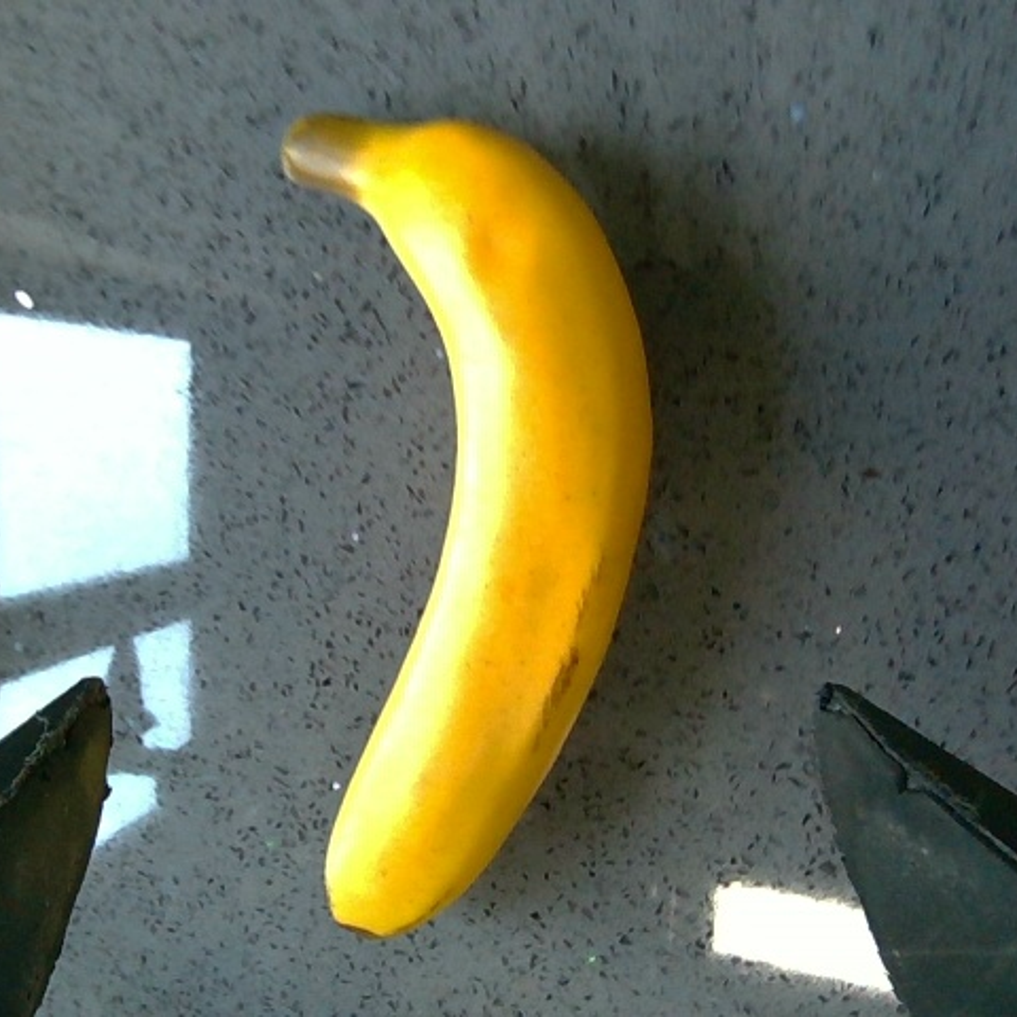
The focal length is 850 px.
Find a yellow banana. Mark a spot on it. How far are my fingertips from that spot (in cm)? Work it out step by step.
Where the fingertips would meet: pixel (458, 707), depth ≈ 10.0 cm
Yellow banana: pixel (507, 255), depth ≈ 15.9 cm
Forward = object depth - fingertip depth = 15.9 - 10.0 = 5.9 cm
Right of the fingertips ≈ 1.4 cm
Down from the fingertips ≈ -7.2 cm
Straight-line distance = √(forward² + right² + down²) = √(5.9² + 1.4² + (-7.2)²) = 9.4 cm
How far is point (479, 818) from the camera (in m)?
0.173
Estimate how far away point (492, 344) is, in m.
0.161
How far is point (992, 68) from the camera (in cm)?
15.8
